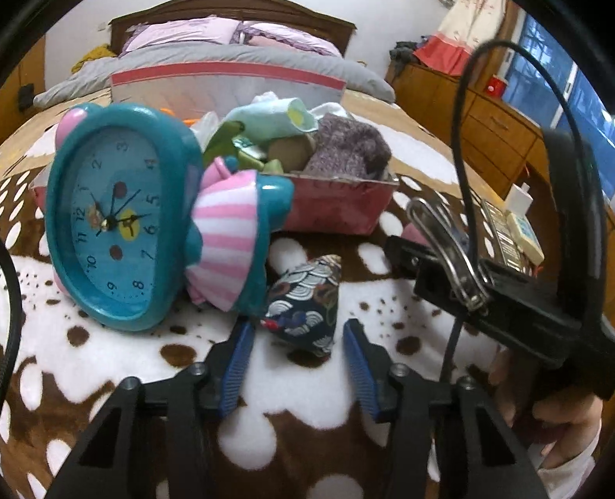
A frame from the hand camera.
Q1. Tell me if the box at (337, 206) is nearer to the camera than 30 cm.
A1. yep

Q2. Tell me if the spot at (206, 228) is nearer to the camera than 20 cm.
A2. yep

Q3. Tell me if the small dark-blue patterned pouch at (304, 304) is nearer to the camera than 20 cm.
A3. yep

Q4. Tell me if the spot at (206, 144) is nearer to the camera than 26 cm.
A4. yep

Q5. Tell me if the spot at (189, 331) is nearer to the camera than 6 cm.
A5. nope

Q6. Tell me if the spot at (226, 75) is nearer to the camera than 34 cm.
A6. yep

